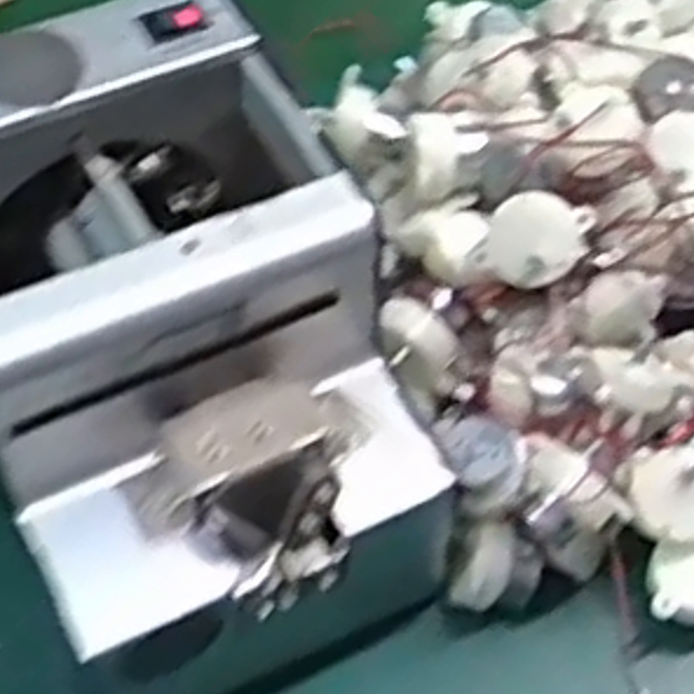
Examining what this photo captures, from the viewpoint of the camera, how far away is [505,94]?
0.525m

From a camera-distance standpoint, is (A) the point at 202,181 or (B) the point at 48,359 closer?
(B) the point at 48,359

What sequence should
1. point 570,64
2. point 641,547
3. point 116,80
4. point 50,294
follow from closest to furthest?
1. point 50,294
2. point 116,80
3. point 641,547
4. point 570,64

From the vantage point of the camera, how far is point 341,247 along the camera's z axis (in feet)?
1.327

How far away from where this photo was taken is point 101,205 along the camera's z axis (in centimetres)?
43.0

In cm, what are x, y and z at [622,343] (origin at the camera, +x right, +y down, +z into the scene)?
(10.1, -0.1, 50.6)

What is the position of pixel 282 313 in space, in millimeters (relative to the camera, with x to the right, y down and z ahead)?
(-19, -10, 413)

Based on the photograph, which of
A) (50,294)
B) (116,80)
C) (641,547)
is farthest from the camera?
(641,547)

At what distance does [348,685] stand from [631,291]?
0.171 meters

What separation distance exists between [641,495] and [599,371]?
0.152 ft

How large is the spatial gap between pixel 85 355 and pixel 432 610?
16.6 cm

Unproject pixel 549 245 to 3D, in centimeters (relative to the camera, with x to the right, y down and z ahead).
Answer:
(7.0, -3.5, 47.7)

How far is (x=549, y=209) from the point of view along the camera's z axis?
0.478 meters

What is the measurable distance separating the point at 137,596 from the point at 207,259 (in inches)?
3.93

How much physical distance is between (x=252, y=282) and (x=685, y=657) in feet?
0.691

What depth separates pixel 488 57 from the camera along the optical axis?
54.4cm

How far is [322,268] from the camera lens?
40.7 centimetres

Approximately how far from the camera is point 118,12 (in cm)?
45.0

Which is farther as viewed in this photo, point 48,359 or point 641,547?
point 641,547

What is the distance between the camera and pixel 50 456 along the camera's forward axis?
1.388 feet

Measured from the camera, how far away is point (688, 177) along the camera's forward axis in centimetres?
53.5

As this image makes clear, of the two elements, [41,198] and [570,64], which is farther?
[570,64]

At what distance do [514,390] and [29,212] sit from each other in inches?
6.88
